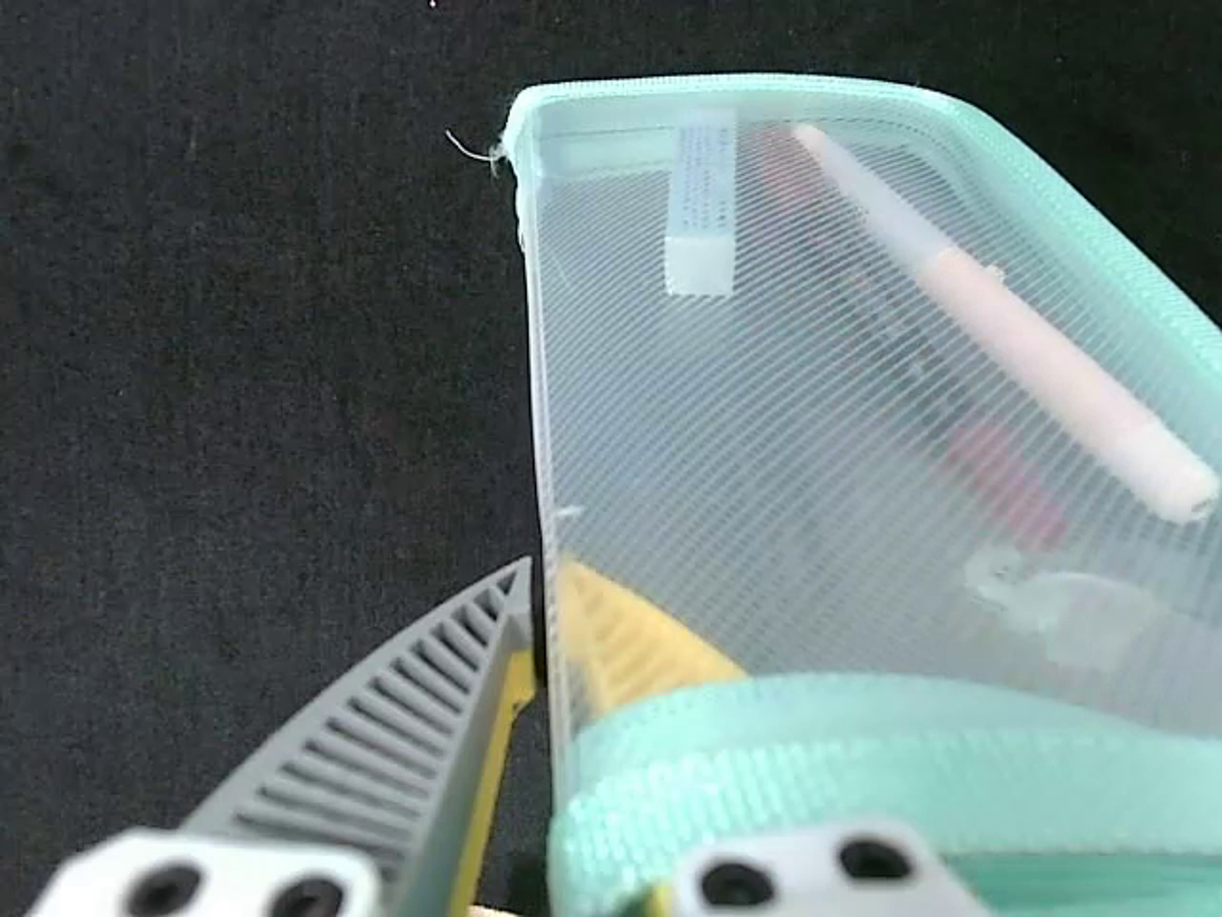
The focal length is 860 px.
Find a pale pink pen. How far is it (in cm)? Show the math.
Position in the image: (1011, 365)
Opposite edges: (792, 129), (1207, 513)
Size in the image = √((1207 − 792)² + (513 − 129)²) = 565 px
Actual size ≈ 13.4 cm
Depth = focal length × actual size ÷ size in the image = 860 × 13.4 ÷ 565 = 20.4 cm
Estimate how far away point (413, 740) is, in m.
0.10
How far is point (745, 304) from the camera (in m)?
0.21
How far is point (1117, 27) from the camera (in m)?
0.25
